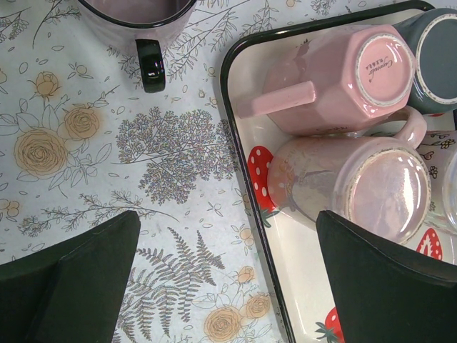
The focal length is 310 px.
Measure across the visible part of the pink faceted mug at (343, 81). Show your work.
True span ≈ 12.2 cm
Edges: (271, 117), (409, 50)
Span in pixels = √((409 - 271)² + (117 - 50)²) = 153 px
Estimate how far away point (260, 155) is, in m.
0.302
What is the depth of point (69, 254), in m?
0.088
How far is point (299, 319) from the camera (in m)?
0.337
